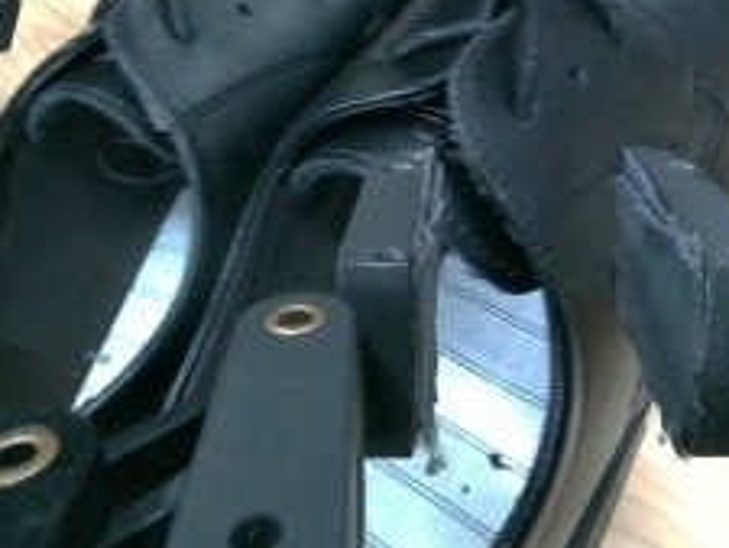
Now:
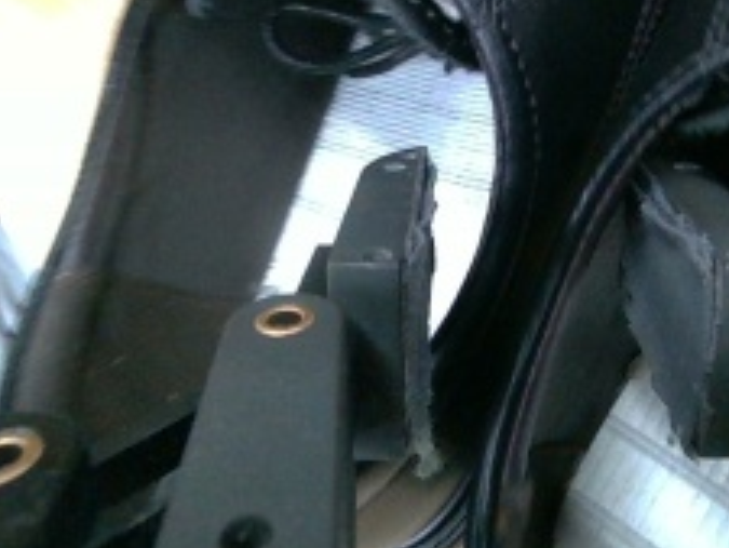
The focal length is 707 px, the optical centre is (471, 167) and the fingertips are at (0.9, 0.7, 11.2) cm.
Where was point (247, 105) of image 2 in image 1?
[90, 211]
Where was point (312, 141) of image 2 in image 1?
[150, 243]
